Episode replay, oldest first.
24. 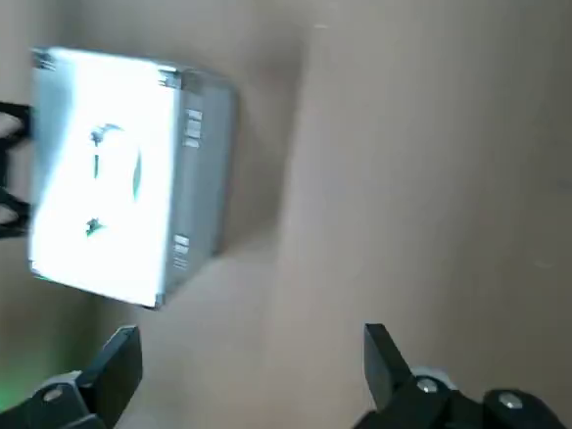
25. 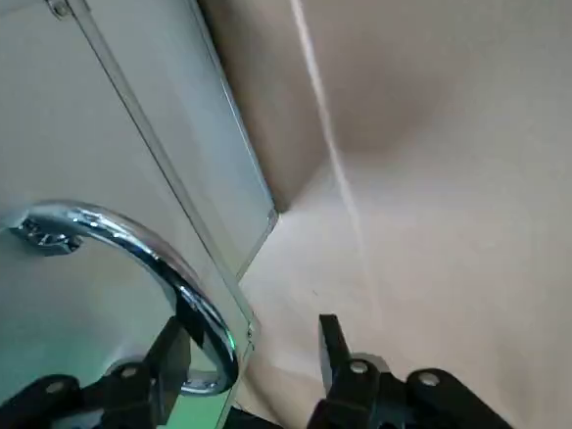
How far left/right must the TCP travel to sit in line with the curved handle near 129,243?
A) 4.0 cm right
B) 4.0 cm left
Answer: B
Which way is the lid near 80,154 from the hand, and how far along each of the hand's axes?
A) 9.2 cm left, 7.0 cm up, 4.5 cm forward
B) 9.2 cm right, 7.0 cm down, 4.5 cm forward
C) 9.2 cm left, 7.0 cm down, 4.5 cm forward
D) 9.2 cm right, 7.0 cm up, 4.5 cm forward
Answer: A
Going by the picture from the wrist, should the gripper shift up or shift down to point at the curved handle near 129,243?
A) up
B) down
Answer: A
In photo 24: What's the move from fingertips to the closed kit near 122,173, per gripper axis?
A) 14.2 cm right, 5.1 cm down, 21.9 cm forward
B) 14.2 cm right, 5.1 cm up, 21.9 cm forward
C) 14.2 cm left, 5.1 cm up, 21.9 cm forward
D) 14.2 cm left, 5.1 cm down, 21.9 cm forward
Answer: C
